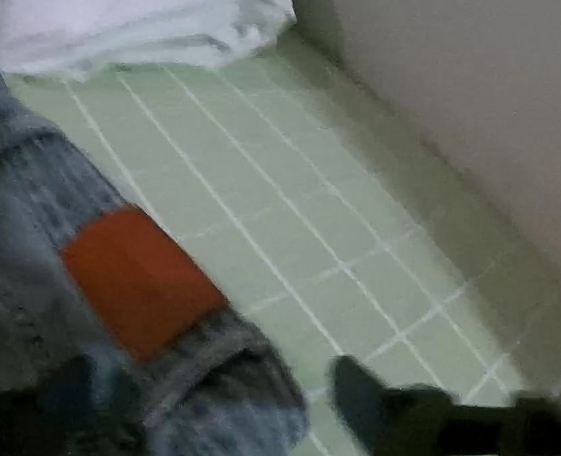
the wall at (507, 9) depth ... 31.0 centimetres
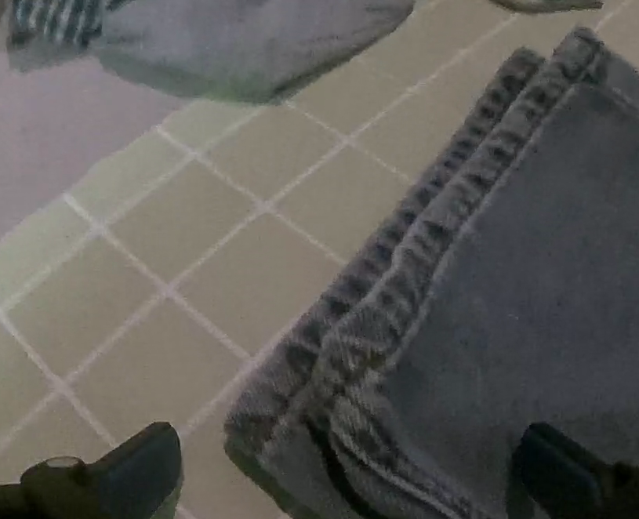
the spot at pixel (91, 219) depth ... 20.2 centimetres
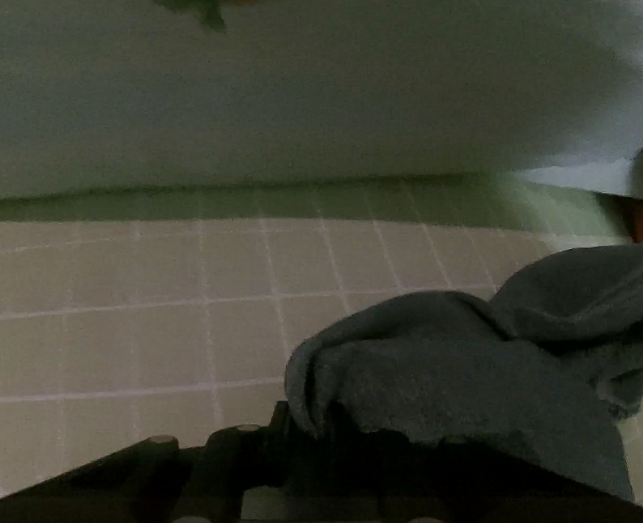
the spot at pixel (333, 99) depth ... 18.8 centimetres
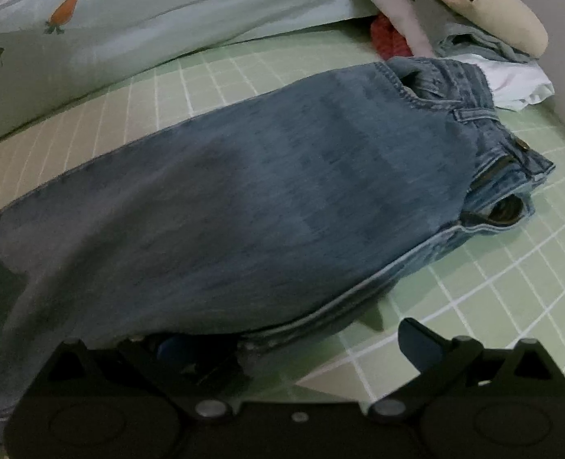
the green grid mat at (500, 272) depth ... 17.6 centimetres
